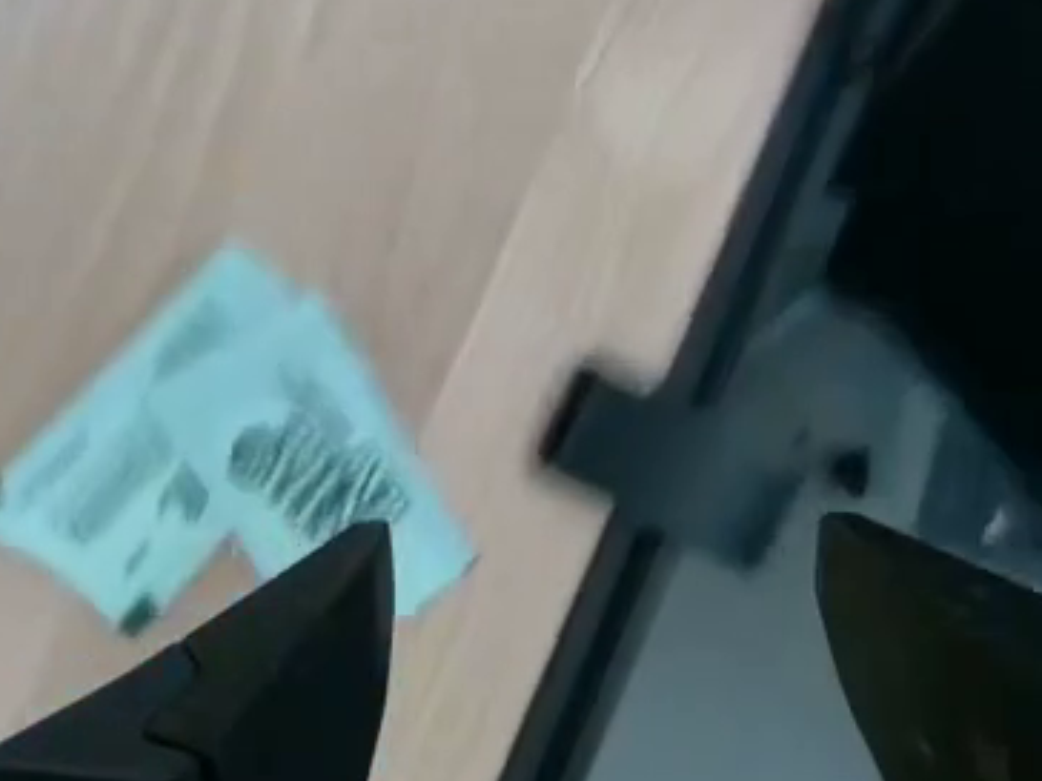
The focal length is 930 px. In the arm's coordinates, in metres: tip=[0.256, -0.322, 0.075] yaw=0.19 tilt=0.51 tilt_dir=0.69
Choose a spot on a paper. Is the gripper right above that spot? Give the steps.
Paper: pixel (273, 413)
Where the gripper would land: (383, 437)
Offset right in the picture ≈ -0.021 m
Offset up in the picture ≈ 0.006 m
Picture right, in the arm's axes = (cos(yaw), sin(yaw)) = (cos(0.19), sin(0.19)) = (0.982, 0.189)
Picture up, in the arm's axes = (-sin(yaw), cos(yaw)) = (-0.189, 0.982)
Move = offset right * picture right + offset up * picture up = -0.021 * (0.982, 0.189) + 0.006 * (-0.189, 0.982) = (-0.022, 0.002) m
Target = tip + move = (0.256, -0.322) + (-0.022, 0.002) = (0.234, -0.320) m
Distance to move = sqrt((-0.022)^2 + 0.002^2) = 0.022 m
Lined up (within 0.02 m)? 0.022 >= 0.02, so no
